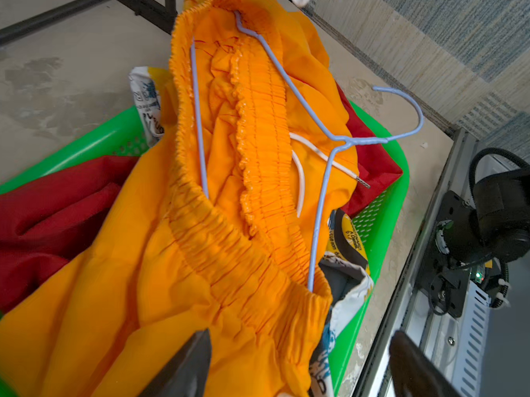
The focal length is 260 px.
<question>Should the hand be moved left or right to match up with the green basket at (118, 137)?
(1) left
(2) right</question>
<answer>1</answer>
<question>Is the green basket beyond where the jaws end up after a 230 mm advance along their pointing direction?
(1) No
(2) Yes</question>
<answer>1</answer>
